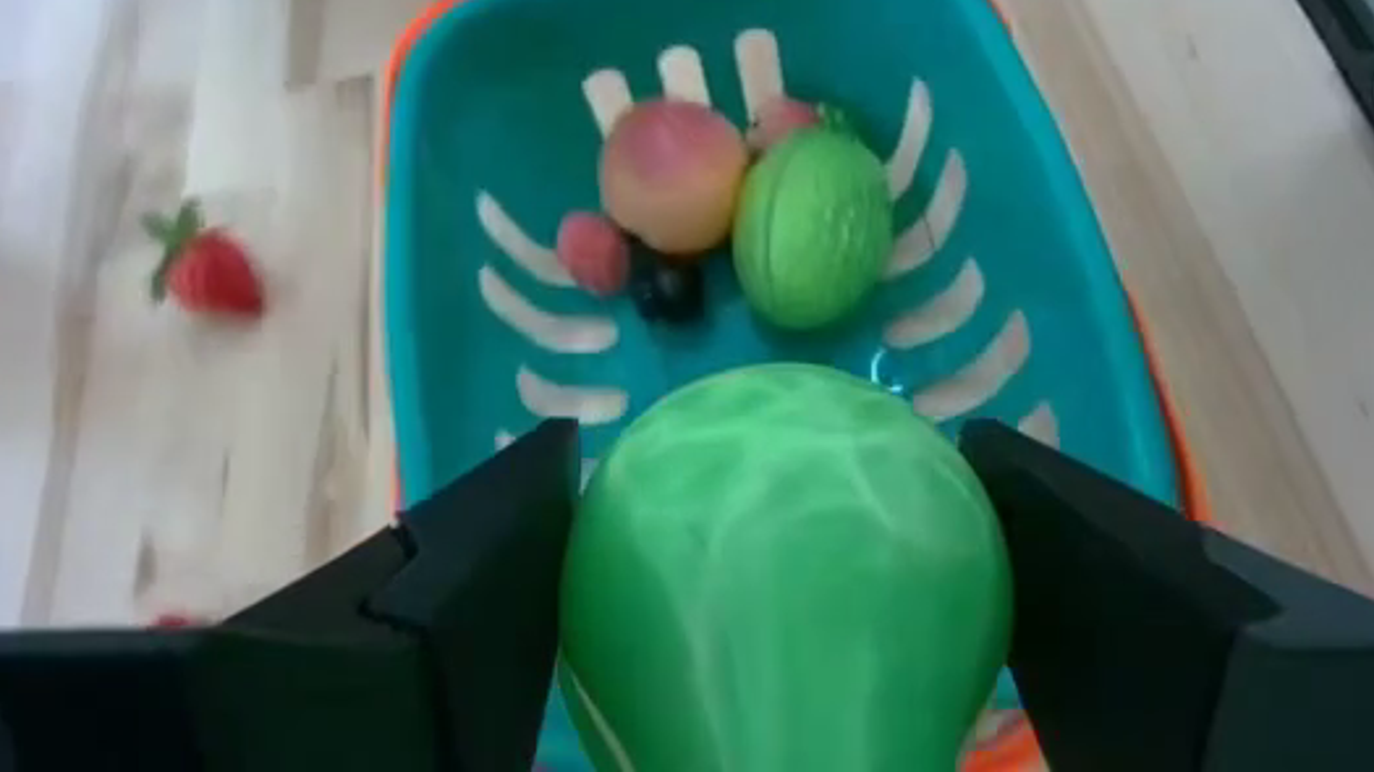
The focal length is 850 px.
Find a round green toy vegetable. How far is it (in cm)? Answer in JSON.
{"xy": [783, 577], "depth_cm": 7.6}
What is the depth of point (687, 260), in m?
0.324
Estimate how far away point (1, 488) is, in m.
0.379
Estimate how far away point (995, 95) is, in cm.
22.6
